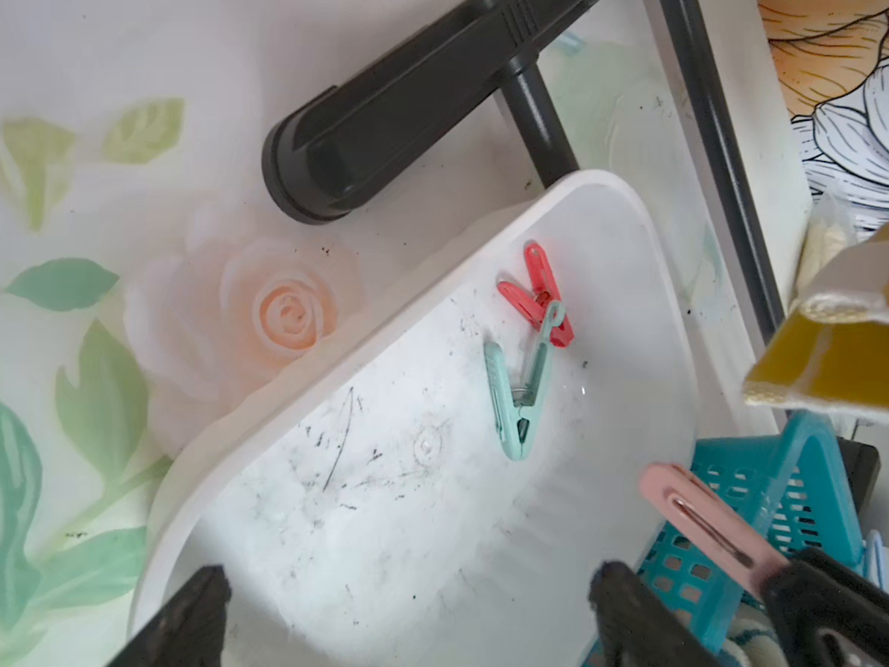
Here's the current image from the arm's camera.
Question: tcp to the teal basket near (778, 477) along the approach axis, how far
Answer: 103 millimetres

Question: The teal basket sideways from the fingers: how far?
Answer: 158 millimetres to the right

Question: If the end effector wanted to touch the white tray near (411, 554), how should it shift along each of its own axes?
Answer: 3 millimetres to the left, 110 millimetres down, 97 millimetres forward

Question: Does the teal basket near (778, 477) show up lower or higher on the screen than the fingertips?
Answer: higher

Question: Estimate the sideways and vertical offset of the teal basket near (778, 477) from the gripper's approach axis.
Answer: 158 millimetres to the right, 72 millimetres down

